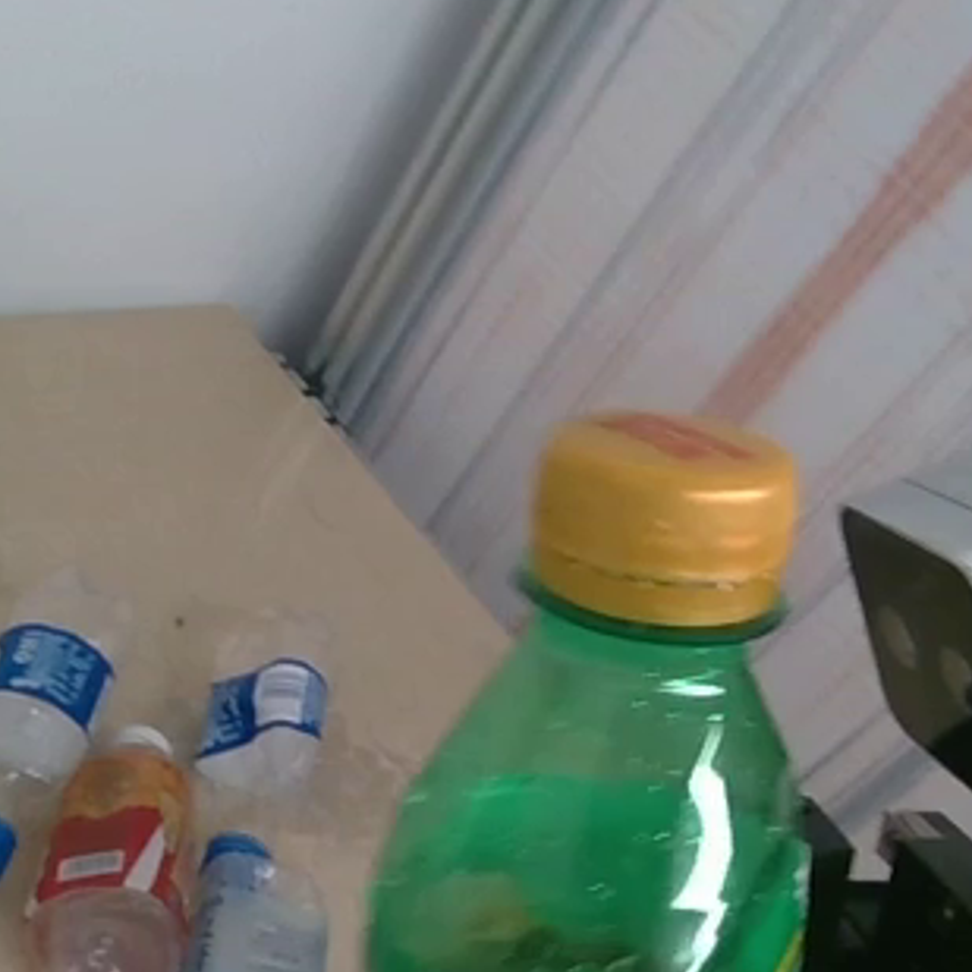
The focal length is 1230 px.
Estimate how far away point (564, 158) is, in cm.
77.3
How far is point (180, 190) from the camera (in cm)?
78.2
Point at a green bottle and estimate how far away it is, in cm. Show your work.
Pixel: (592, 863)
Endpoints: (371, 907), (797, 944)
Apparent size = √((797 - 371)² + (944 - 907)²) = 428 px
Physical size ≈ 5.4 cm
Distance = focal length · physical size / apparent size = 1230 · 5.4 / 428 = 15.5 cm
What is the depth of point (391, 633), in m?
0.750
